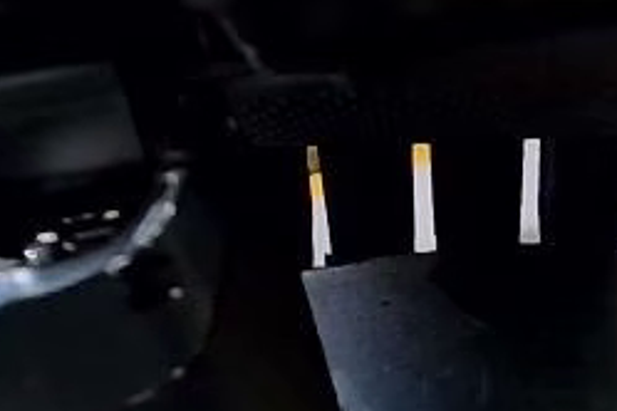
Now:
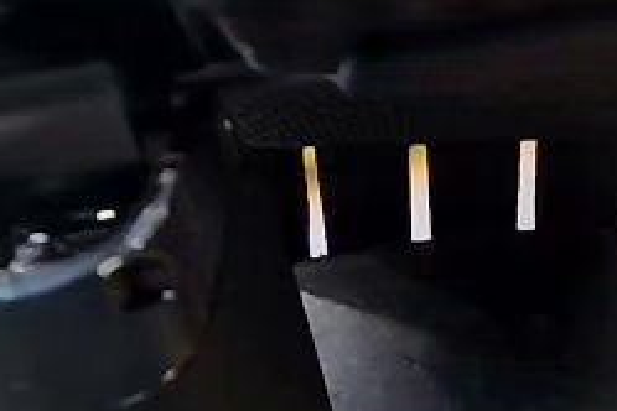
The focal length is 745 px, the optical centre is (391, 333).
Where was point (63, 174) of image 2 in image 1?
on the gripper
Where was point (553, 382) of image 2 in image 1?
on the gripper
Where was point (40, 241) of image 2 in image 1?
on the gripper
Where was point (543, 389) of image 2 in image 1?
on the gripper
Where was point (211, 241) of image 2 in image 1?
on the gripper
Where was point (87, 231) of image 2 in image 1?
on the gripper
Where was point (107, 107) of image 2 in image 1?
on the gripper
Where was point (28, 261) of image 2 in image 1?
on the gripper
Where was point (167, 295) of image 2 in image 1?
on the gripper
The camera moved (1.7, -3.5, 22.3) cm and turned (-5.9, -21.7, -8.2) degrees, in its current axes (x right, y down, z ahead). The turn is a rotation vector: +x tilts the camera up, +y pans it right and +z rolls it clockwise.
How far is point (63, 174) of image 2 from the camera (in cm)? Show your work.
Match in image 1: it moves with the camera, so can't triangulate
Depth by eye: about 5.8 cm
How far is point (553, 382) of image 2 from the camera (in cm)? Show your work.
Match in image 1: it moves with the camera, so can't triangulate
Depth by eye: about 8.9 cm
